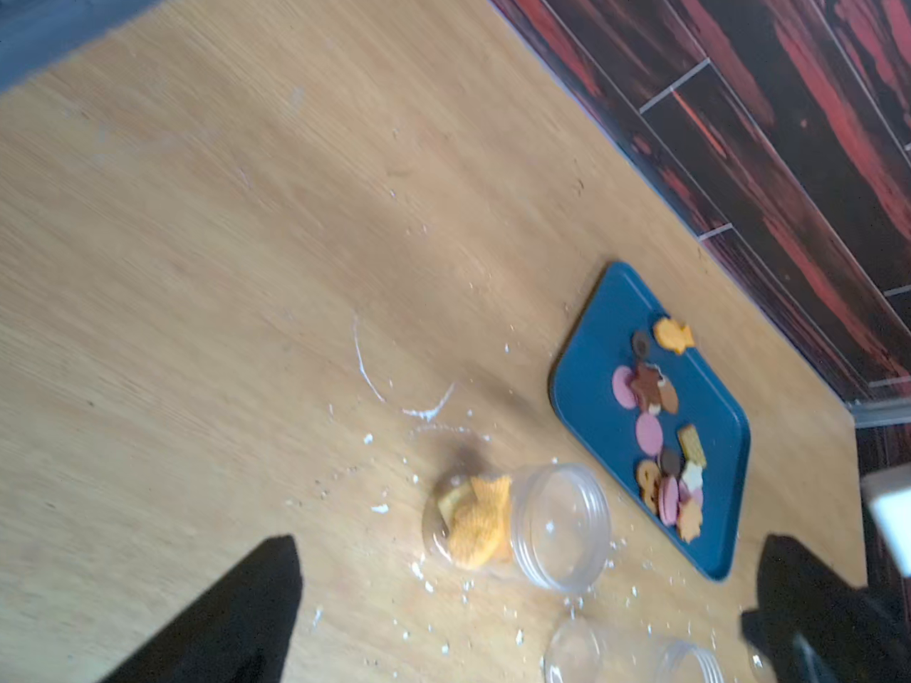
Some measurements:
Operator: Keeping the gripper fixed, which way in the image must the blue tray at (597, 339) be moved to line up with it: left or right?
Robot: Left
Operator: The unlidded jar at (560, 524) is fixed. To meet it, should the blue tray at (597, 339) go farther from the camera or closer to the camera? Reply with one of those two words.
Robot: Closer
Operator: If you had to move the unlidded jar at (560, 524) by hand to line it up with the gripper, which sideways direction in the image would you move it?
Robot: Left
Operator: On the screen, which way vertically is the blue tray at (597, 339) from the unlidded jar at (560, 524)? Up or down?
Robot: Up
